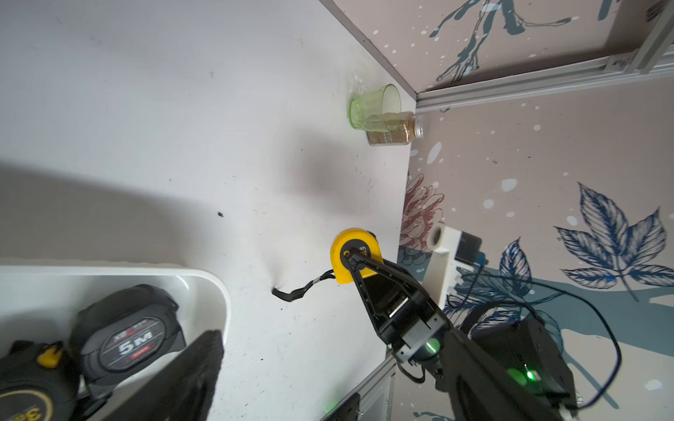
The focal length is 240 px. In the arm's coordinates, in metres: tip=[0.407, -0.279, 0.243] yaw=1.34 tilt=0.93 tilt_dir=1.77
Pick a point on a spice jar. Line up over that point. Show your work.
Spice jar: at (408, 132)
Going straight down, the gripper lands at: (159, 241)
Offset right in the image ≈ 0.378 m
Offset up in the image ≈ 0.136 m
Image right, in the arm's axes = (cos(yaw), sin(yaw)) = (cos(1.34), sin(1.34)) = (0.229, 0.973)
Image up, in the arm's axes = (-sin(yaw), cos(yaw)) = (-0.973, 0.229)
Move = offset right · image right + offset up · image up = 0.378 · (0.229, 0.973) + 0.136 · (-0.973, 0.229) = (-0.046, 0.399) m
Target = tip + move = (0.407, -0.279) + (-0.046, 0.399) = (0.361, 0.120) m
Length of the move = √((-0.046)² + 0.399²) = 0.402 m
Lined up to begin with (within 0.02 m)? 0.402 ≥ 0.02, so no
